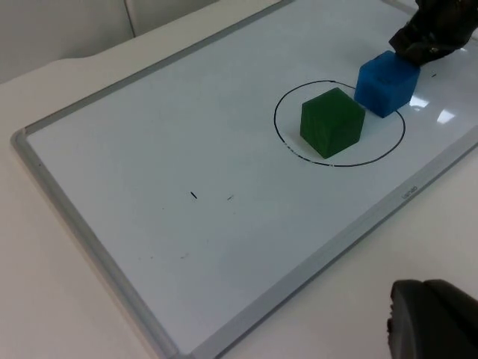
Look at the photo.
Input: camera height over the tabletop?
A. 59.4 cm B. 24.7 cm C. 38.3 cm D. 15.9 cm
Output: C.
